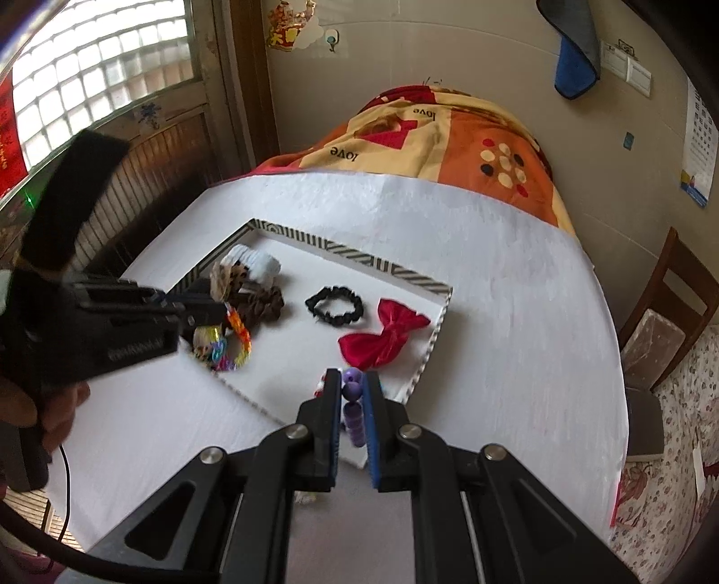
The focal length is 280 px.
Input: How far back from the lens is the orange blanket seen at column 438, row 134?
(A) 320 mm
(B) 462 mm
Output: B
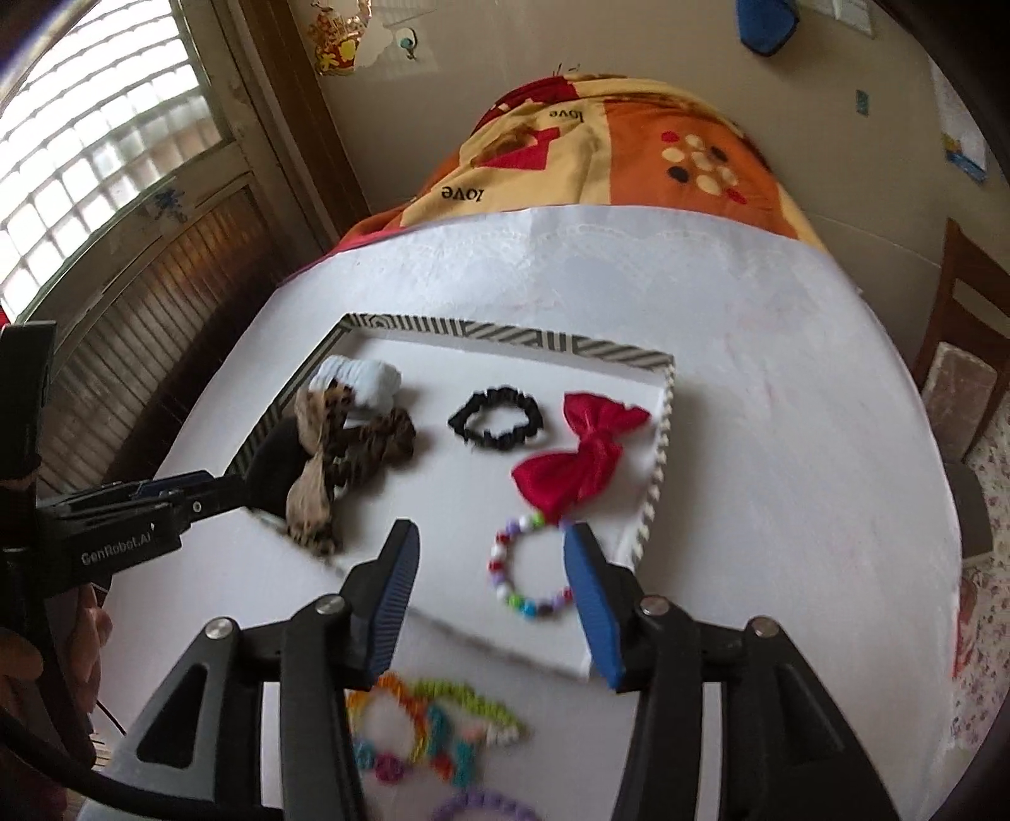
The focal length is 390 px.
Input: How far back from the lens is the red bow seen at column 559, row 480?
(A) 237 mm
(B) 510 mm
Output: A
